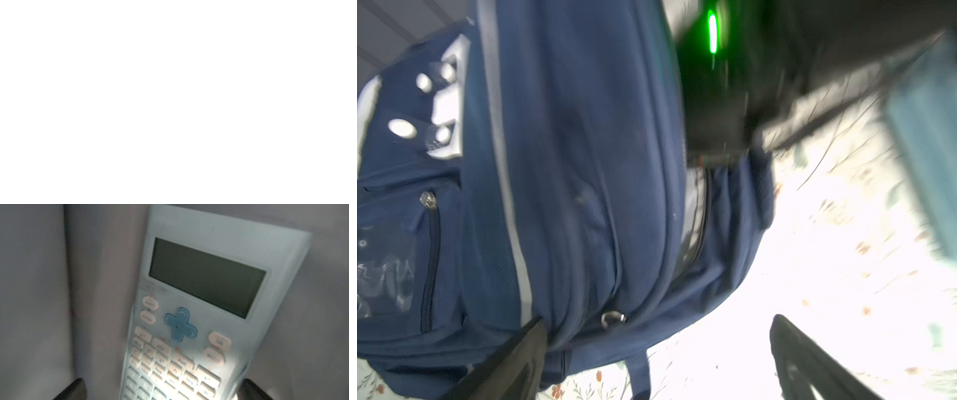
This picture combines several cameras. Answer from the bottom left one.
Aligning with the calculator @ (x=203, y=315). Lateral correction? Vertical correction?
To center the calculator @ (x=203, y=315) on the tool axis, the gripper moves 2.3 centimetres right and 3.7 centimetres up.
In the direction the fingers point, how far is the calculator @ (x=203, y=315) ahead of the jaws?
The approach depth from the fingertips to the calculator @ (x=203, y=315) is about 1.5 centimetres.
